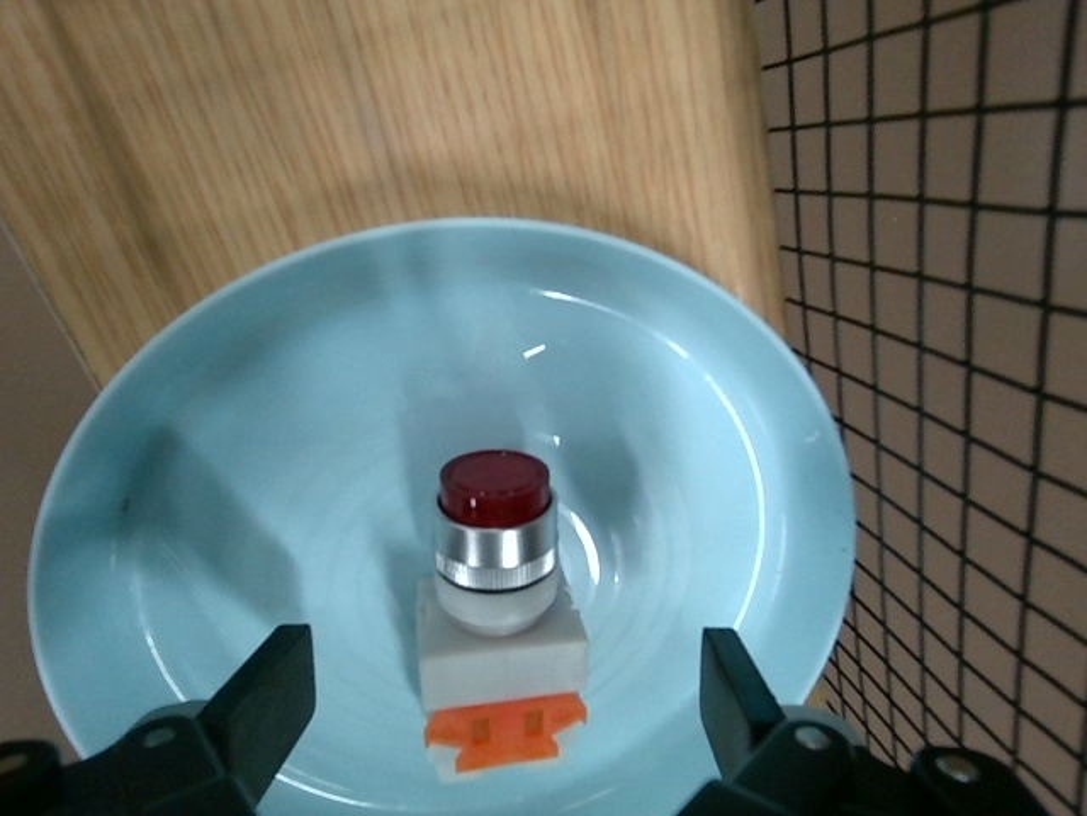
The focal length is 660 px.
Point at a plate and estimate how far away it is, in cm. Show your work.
Position in the image: (221, 493)
Opposite edges: (38, 517), (853, 517)
Size in the image = 853 - 38 = 815 px
Real size ≈ 17.2 cm
Depth = focal length × real size / size in the image = 660 × 17.2 / 815 = 13.9 cm
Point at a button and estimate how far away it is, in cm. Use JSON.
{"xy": [500, 616], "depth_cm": 14.1}
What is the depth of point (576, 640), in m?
0.146
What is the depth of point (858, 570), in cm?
17.2
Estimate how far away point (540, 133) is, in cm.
13.6
